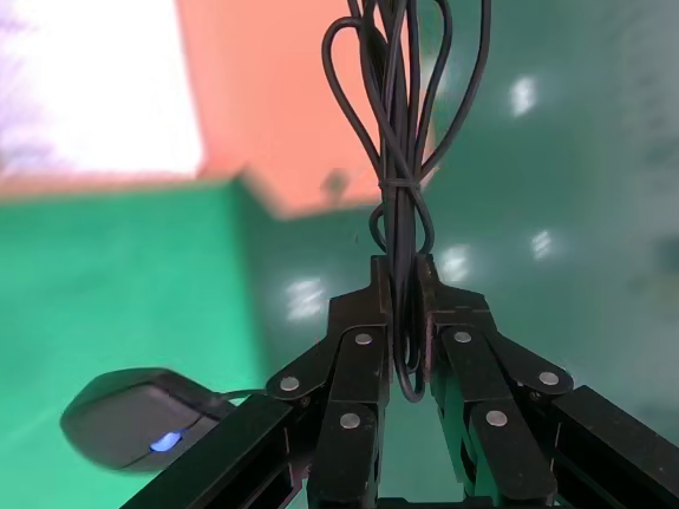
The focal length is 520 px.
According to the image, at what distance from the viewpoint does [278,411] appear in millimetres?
94

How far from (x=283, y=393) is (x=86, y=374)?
292mm

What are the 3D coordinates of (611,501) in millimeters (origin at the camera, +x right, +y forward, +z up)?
(46, 82, -41)

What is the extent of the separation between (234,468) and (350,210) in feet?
1.268

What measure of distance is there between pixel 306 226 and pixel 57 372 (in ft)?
0.680

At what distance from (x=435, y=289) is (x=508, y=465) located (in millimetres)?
65

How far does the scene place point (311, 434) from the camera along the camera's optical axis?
0.333 feet

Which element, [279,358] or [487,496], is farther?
[279,358]

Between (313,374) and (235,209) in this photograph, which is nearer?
(313,374)

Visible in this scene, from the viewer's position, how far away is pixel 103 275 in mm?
348

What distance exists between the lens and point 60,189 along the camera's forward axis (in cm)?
33.3

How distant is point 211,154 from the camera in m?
0.387

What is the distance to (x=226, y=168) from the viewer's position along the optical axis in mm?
394

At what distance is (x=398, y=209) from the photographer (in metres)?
0.143

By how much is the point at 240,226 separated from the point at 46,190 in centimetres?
12.9

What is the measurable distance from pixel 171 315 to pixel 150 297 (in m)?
0.020

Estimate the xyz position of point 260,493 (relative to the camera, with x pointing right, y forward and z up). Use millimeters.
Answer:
(-14, 88, -41)

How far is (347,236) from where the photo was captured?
0.460m

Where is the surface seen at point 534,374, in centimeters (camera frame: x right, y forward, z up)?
(3.9, 10.0, -2.4)

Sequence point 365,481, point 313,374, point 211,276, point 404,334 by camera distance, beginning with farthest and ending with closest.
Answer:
point 211,276 > point 404,334 > point 313,374 > point 365,481

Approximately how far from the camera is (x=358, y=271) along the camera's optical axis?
1.532ft

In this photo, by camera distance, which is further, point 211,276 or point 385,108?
point 211,276

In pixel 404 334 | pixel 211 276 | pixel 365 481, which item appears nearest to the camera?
pixel 365 481
